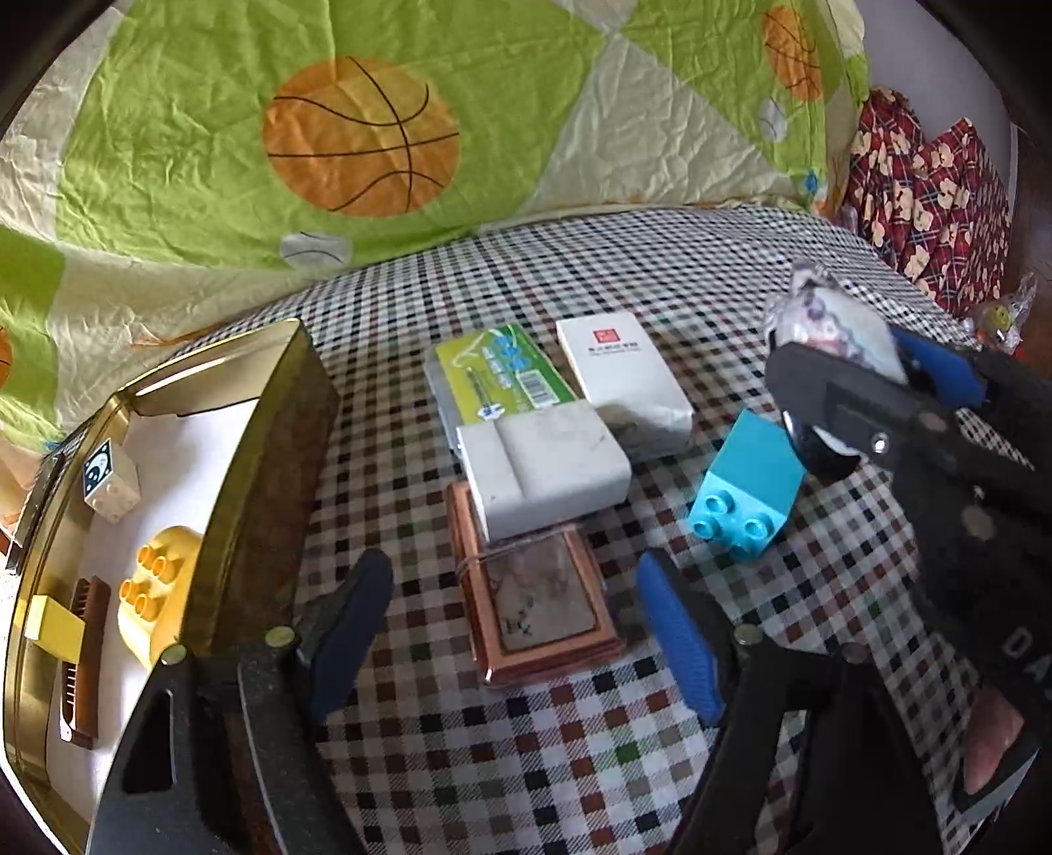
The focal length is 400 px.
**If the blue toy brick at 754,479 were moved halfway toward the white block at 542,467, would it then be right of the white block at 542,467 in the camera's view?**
Yes.

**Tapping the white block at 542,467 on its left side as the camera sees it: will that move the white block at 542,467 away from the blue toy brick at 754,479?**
No.

